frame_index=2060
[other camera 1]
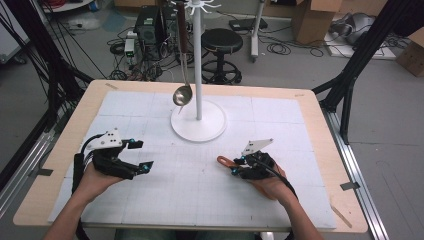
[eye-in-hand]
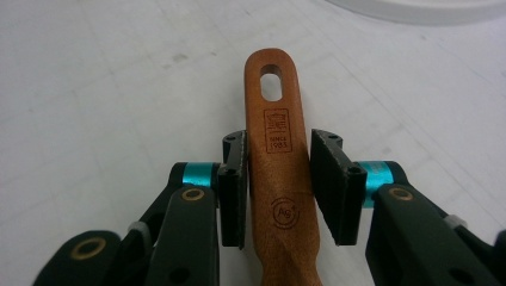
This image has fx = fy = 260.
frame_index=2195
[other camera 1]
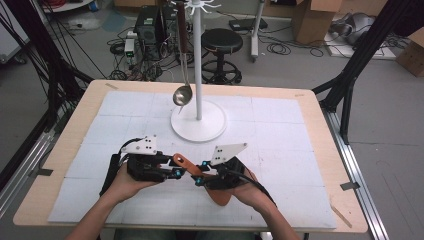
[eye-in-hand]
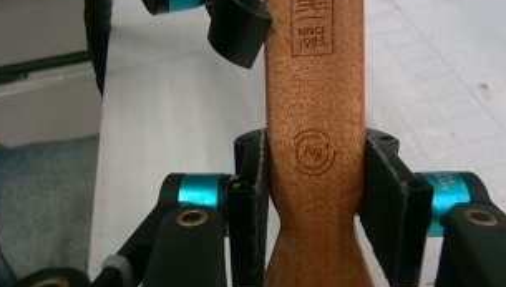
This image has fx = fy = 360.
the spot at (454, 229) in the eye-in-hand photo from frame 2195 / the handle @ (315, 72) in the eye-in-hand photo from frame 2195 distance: 4.2 centimetres.
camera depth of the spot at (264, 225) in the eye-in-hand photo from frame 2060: 8.3 centimetres.
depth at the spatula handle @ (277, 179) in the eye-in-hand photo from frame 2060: 8.7 centimetres.
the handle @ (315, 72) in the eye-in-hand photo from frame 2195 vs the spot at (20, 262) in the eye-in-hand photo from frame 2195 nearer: The handle @ (315, 72) in the eye-in-hand photo from frame 2195.
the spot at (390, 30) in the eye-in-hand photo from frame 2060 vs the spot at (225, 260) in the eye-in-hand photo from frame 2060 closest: The spot at (225, 260) in the eye-in-hand photo from frame 2060.
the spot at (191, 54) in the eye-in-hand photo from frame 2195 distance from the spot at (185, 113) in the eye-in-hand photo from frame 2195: 6.7 centimetres.
